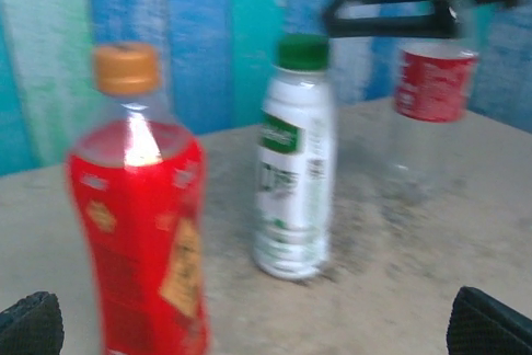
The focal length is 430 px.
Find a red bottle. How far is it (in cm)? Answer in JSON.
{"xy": [138, 252], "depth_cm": 21.2}
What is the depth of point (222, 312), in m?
0.340
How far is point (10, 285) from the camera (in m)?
0.360
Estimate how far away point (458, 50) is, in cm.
40.3
